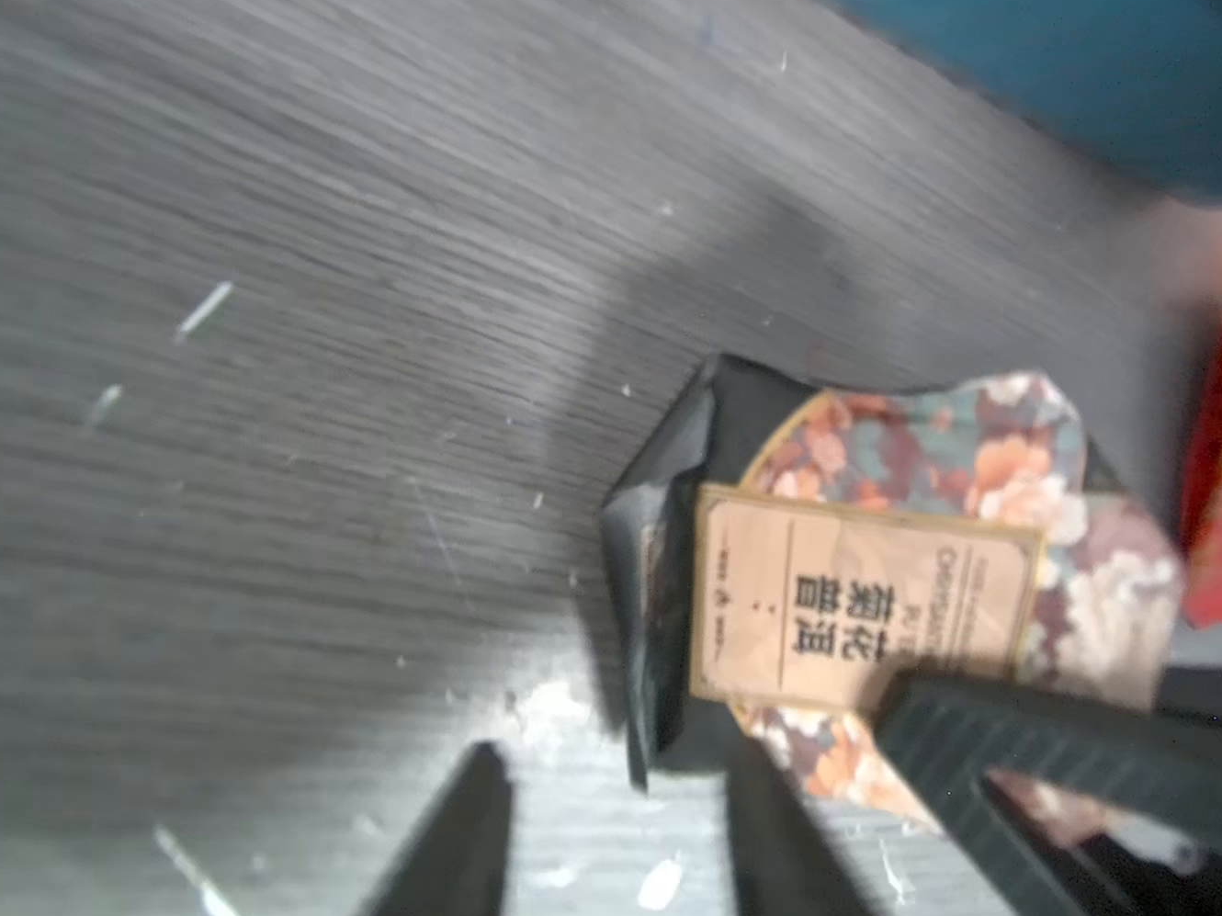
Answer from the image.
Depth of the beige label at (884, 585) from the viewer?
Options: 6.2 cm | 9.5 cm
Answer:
9.5 cm
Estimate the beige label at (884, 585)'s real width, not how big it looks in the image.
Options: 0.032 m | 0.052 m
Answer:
0.032 m
